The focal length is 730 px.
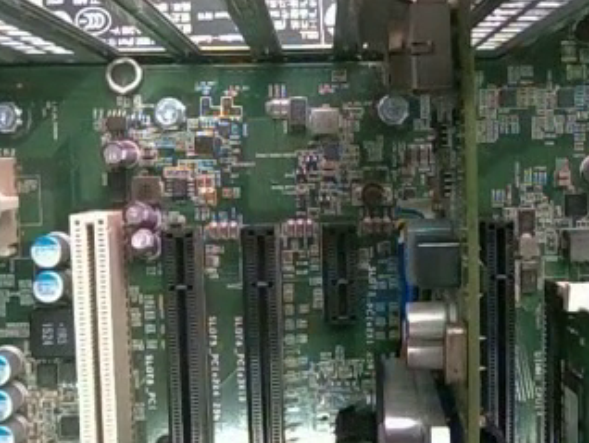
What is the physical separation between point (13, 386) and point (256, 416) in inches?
2.47

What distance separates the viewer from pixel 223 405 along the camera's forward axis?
0.651 feet

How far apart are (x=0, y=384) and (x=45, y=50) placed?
8.4cm

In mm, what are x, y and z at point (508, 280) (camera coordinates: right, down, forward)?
(56, 15, 186)

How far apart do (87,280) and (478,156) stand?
4.12 inches

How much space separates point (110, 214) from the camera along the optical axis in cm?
18.7

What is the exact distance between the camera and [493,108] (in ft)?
0.625

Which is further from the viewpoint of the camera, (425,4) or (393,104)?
(393,104)

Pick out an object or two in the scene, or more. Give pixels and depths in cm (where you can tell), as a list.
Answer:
- gpu [467,310]
- green board [284,180]: 19.4 cm

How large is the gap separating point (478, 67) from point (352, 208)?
51 mm

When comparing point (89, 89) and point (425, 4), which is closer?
point (425, 4)

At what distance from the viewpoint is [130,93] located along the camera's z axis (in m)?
0.195

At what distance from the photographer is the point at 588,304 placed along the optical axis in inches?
6.86

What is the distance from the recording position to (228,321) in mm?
197

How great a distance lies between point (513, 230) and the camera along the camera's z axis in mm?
186

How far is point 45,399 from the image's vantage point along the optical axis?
0.654 feet

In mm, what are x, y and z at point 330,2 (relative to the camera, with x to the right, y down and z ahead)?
(7, -41, 136)
